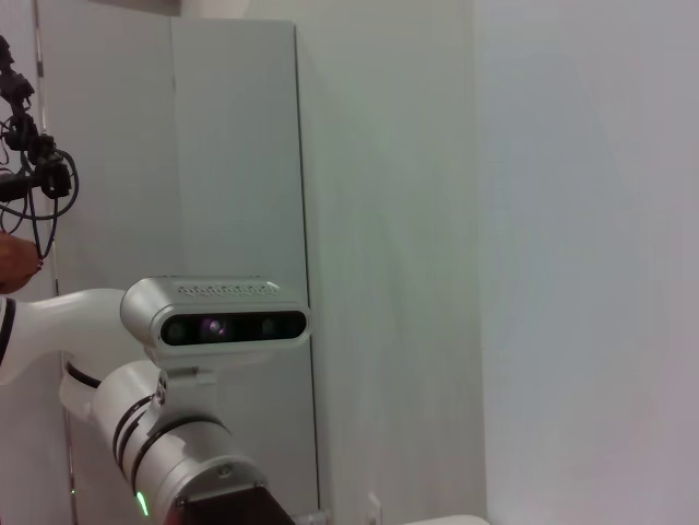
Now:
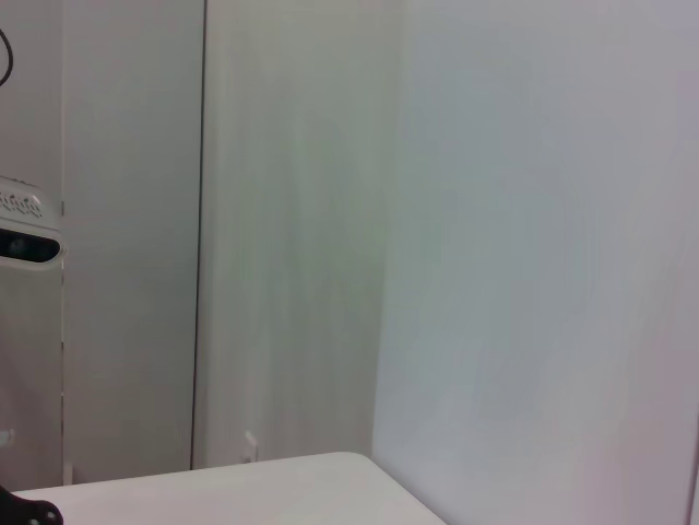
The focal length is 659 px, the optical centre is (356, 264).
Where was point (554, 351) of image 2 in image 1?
[644, 416]
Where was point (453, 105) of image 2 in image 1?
[529, 192]
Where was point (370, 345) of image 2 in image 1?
[478, 406]
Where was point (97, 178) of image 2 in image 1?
[218, 262]
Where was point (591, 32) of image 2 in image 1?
[642, 130]
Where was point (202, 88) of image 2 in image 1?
[303, 170]
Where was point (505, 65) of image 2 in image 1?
[570, 157]
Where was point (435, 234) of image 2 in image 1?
[525, 307]
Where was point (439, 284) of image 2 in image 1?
[534, 353]
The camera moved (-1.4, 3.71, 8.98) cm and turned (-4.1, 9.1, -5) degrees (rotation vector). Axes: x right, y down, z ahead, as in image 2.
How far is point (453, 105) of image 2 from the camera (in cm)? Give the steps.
Match in image 1: (529, 192)
Lens distortion: small
Without the rotation = (529, 192) rotated by (4.1, -9.1, 5) degrees = (429, 157)
Shift in y = 157 - 105 = 52 px
Pixels from centre = 157 - 264 = -107 px
Depth = (focal length * move down - pixels from centre * move ahead) / shift = (659 * 3.71 - (-107) * 8.98) / 52 = (2444.89 - (-960.86)) / 52 = 3405.75 / 52 = 65.5 cm
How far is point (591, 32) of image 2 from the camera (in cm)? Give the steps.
Match in image 1: (642, 130)
Lens distortion: small
Without the rotation = (642, 130) rotated by (4.1, -9.1, 5) degrees = (540, 109)
Shift in y = 109 - 32 = 77 px
Pixels from centre = 109 - 264 = -155 px
Depth = (focal length * move down - pixels from centre * move ahead) / shift = (659 * 3.71 - (-155) * 8.98) / 77 = (2444.89 - (-1391.9)) / 77 = 3836.79 / 77 = 49.8 cm
